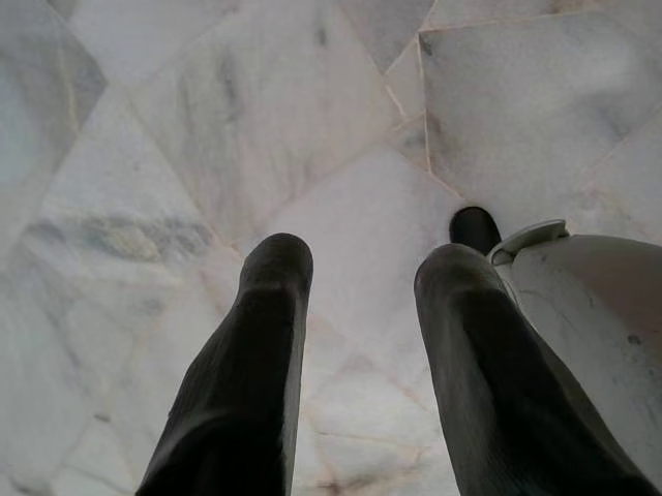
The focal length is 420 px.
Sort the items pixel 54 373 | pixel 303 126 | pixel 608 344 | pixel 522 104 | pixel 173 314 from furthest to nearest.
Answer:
pixel 54 373, pixel 173 314, pixel 303 126, pixel 522 104, pixel 608 344

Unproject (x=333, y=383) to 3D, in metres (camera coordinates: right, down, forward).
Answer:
(0.000, 0.222, 0.696)

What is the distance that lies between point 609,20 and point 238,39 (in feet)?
1.753

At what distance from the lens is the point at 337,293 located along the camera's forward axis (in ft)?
2.218

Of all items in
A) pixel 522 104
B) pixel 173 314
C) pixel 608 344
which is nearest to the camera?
pixel 608 344

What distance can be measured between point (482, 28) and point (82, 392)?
94.6cm

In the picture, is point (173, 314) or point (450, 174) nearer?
point (450, 174)

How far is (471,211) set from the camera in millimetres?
614

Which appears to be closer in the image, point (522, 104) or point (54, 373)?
point (522, 104)

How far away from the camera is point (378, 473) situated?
2.290ft

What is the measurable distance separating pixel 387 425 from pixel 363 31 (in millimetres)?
616

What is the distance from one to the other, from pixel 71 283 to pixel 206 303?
0.281 m

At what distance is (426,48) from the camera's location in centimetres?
61.2

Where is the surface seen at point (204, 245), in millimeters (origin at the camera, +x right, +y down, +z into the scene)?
(-219, -7, 714)

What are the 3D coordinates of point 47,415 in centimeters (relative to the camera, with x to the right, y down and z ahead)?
(-57.9, 33.6, 85.0)

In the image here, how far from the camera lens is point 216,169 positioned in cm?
69.5

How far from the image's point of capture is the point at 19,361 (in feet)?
2.783

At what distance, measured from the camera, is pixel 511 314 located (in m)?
0.075

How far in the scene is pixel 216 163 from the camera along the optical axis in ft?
2.278

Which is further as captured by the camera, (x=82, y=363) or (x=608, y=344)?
(x=82, y=363)

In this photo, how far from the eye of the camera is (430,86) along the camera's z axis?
61.5cm

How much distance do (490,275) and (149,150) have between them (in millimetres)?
741

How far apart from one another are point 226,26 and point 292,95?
159 mm
